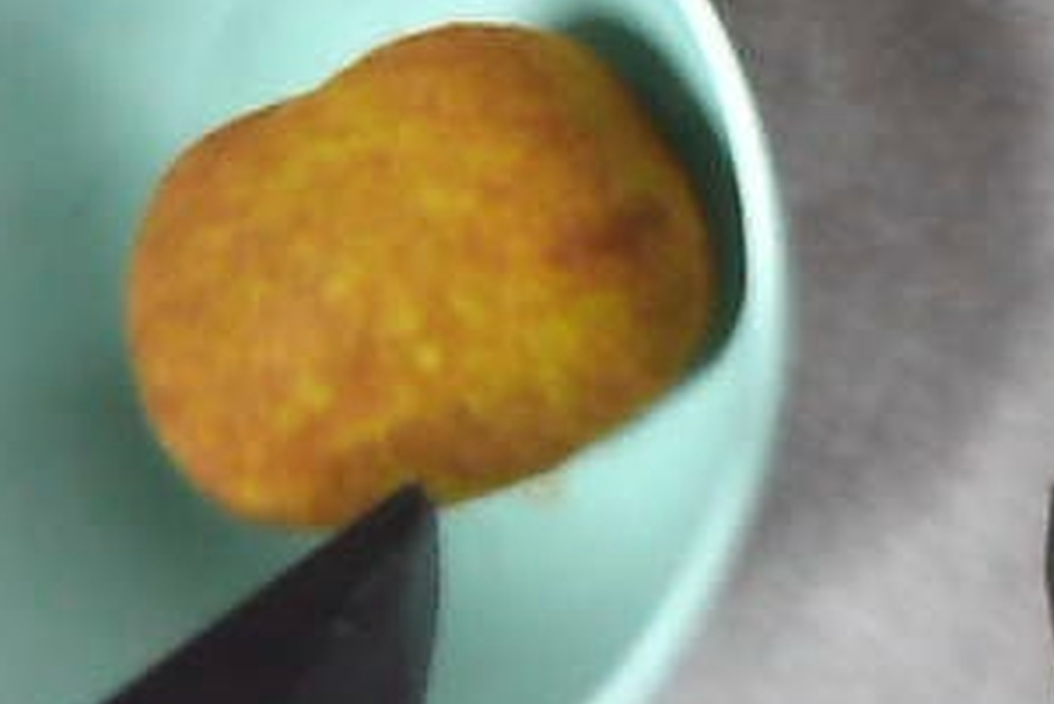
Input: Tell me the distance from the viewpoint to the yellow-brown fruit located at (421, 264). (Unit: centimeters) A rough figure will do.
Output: The yellow-brown fruit located at (421, 264) appears at a camera distance of 17 centimeters.
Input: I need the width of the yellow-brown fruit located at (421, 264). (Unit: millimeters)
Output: From the image, the width of the yellow-brown fruit located at (421, 264) is estimated at 69 millimeters.
